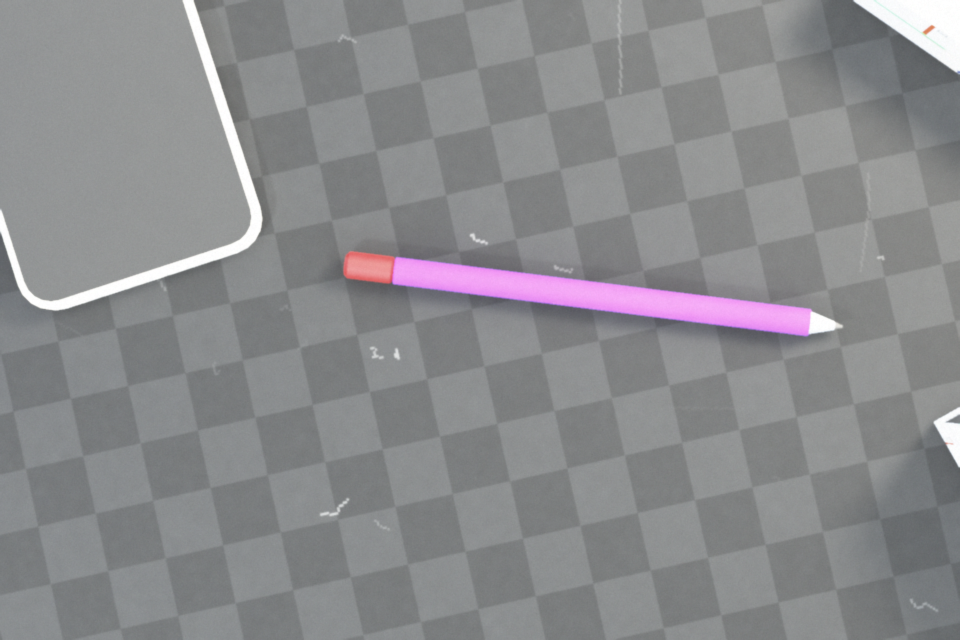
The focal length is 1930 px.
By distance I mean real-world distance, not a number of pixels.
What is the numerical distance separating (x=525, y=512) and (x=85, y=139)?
16.9 centimetres

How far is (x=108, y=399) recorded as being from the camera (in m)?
0.570

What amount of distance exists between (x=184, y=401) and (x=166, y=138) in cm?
7.7

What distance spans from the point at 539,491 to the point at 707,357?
63 millimetres

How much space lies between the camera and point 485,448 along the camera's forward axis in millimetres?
569

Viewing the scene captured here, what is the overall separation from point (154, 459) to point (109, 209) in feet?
0.244

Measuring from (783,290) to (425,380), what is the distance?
0.109 meters

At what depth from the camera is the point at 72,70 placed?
1.852ft

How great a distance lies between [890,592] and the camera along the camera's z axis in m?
0.568

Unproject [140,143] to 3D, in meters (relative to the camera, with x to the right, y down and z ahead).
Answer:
(-0.099, -0.051, 0.564)

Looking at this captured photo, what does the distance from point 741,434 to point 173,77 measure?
197 millimetres

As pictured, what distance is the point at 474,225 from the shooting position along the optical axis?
0.571 metres

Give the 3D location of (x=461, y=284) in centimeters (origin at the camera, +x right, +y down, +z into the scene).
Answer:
(-0.5, -1.0, 56.3)

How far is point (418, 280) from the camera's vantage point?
0.564 metres

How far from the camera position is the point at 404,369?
1.870 ft

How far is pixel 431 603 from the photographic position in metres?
0.568

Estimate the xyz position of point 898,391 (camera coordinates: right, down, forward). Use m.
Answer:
(0.123, 0.021, 0.569)

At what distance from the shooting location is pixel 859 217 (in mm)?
571
